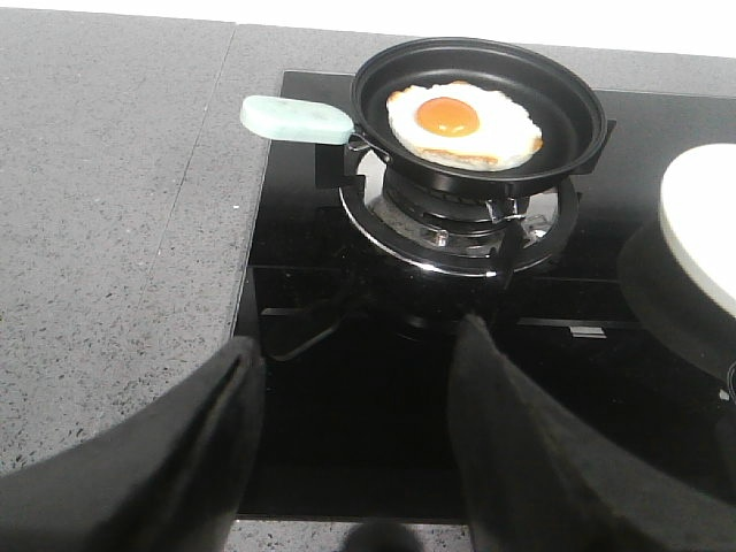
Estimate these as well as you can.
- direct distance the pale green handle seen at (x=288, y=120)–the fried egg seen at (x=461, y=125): 5 inches
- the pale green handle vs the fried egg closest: The pale green handle
